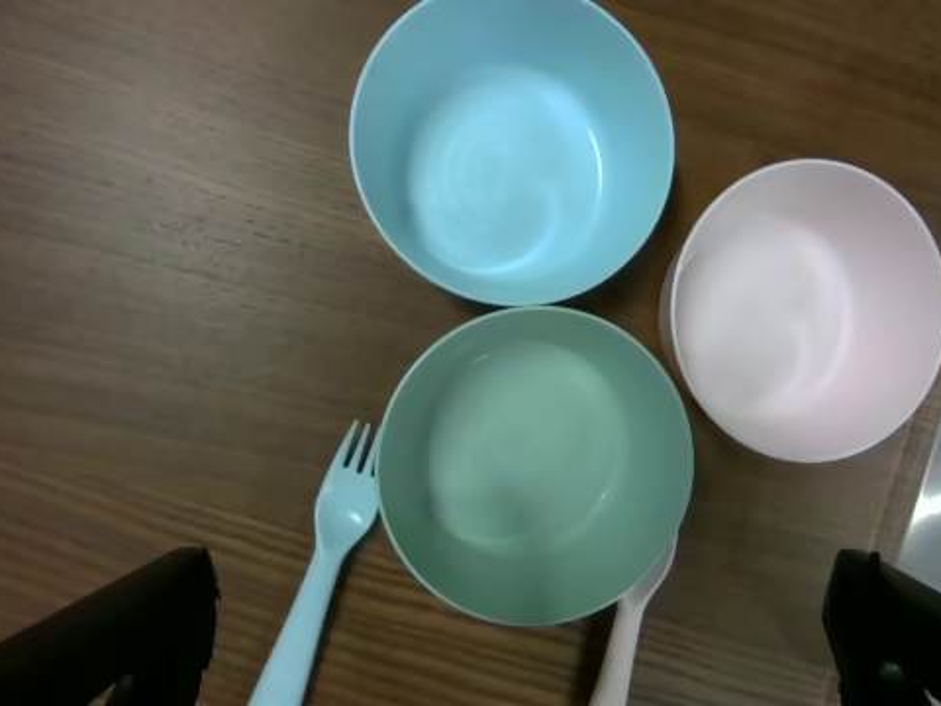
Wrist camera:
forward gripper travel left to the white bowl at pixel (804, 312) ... 8.0 in.
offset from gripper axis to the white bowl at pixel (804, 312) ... 5.1 in to the right and 1.6 in down.
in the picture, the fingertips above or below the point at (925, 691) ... Above.
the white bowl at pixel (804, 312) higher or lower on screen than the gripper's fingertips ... Higher.
